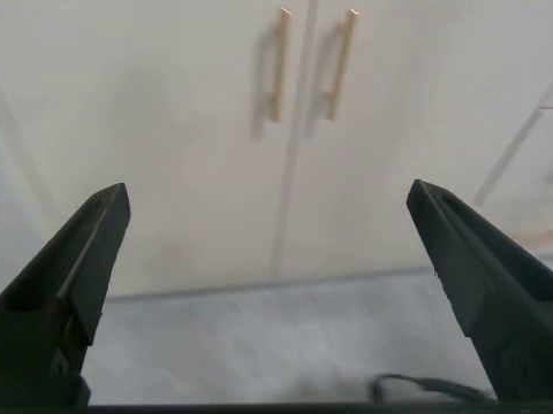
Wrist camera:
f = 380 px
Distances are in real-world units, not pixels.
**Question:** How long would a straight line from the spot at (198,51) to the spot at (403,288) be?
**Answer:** 85.7 centimetres

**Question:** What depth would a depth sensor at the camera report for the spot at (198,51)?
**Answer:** 40.7 centimetres

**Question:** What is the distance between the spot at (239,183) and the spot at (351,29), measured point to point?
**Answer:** 25.7 centimetres

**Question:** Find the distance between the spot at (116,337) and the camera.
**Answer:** 84.9 centimetres

